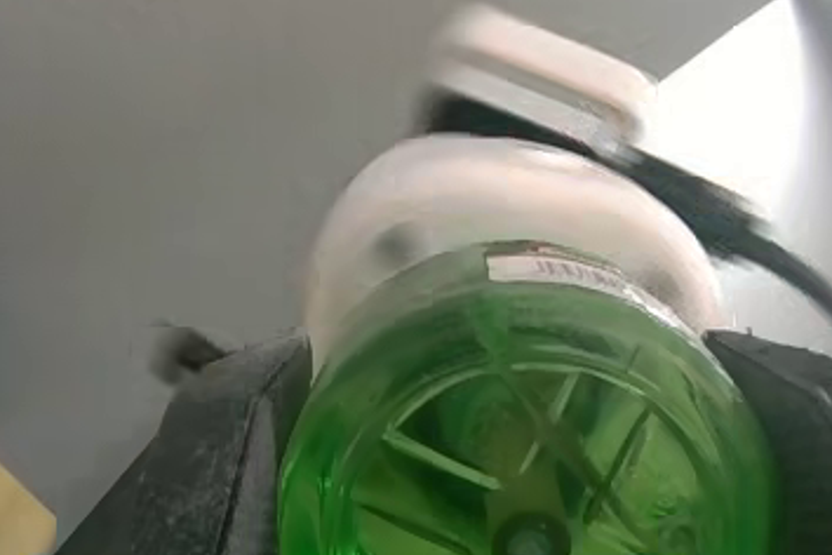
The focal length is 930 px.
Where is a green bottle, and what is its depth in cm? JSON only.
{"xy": [527, 539], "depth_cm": 8.1}
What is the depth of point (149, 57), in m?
0.659
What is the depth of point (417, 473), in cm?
8.1
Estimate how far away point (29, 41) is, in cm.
63.4
